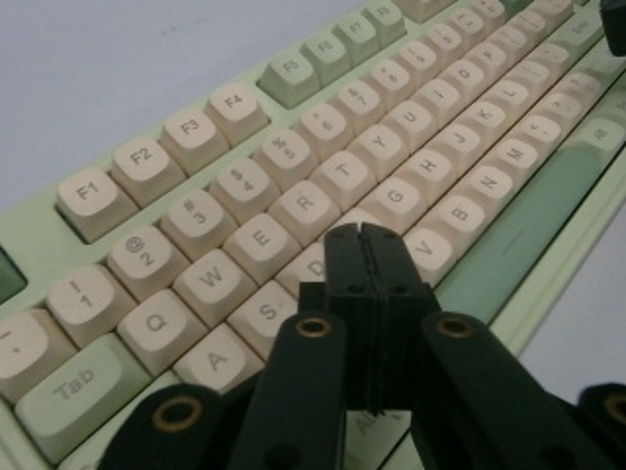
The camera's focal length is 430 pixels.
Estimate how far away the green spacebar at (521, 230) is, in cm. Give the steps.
Actual size ≈ 1.7 cm
Edges: (502, 214), (543, 249)
Apparent size = √((543 − 502)² + (249 − 214)²) = 54 px
Depth = focal length × actual size / apparent size = 430 × 1.7 / 54 = 13.5 cm
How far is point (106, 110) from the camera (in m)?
0.201
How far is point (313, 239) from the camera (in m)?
0.136
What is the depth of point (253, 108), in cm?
15.1
